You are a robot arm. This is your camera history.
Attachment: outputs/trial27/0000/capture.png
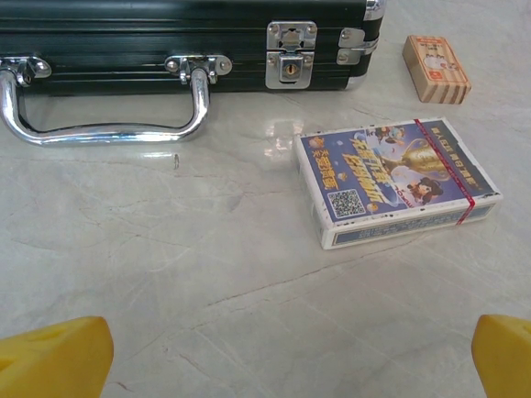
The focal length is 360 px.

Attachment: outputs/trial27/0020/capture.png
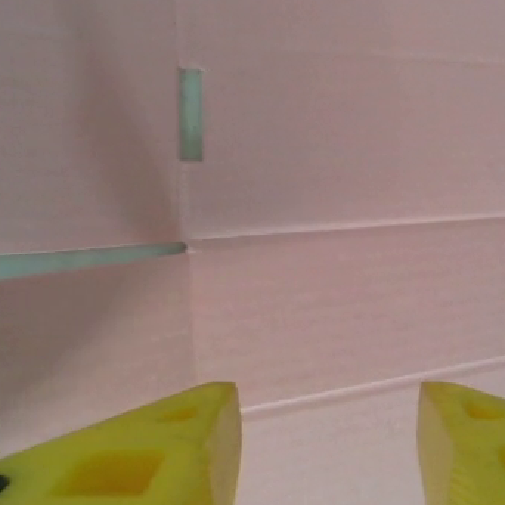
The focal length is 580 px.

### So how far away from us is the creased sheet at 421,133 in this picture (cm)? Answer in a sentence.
In camera coordinates, the creased sheet at 421,133 has a depth of 14.9 cm.

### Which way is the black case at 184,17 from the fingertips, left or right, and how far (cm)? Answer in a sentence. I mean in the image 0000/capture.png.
Seen from the wrist camera, the black case at 184,17 is offset from the fingertips by 5.2 cm left.

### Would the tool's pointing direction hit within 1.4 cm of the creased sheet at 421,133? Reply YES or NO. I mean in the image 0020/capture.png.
NO

